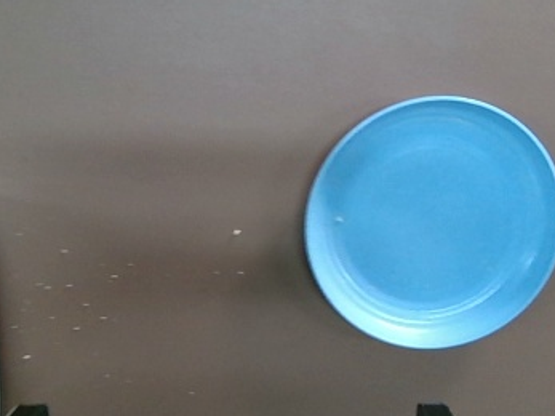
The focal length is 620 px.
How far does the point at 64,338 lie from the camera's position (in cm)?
50.1

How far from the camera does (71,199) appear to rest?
18.67 inches

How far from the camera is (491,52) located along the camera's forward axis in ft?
1.528

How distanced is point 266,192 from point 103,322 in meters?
0.168

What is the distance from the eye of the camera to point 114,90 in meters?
0.457

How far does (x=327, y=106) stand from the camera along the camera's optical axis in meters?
0.468

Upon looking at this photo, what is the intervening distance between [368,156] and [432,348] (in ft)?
0.534

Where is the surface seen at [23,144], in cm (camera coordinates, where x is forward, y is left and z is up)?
(46.2, 19.1, 4.8)

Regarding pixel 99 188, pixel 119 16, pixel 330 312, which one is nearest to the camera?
pixel 119 16

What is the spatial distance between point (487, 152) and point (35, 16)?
1.153 ft

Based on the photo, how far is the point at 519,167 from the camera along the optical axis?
0.475m

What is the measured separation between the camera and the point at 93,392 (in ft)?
1.686

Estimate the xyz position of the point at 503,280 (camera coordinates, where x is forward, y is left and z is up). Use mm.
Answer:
(497, -180, -58)

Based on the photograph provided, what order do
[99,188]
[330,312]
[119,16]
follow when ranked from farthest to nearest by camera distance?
[330,312]
[99,188]
[119,16]

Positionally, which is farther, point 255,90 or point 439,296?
point 439,296

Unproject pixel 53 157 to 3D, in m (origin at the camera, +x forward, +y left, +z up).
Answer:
(0.466, 0.170, 0.038)

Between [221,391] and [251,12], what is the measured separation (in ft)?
1.001

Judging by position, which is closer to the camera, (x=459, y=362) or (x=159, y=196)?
(x=159, y=196)

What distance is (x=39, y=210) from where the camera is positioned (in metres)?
0.475

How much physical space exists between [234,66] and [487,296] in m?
0.270

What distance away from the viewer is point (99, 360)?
1.665 feet

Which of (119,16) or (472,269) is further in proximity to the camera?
(472,269)

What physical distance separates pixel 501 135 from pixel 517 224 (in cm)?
7.4
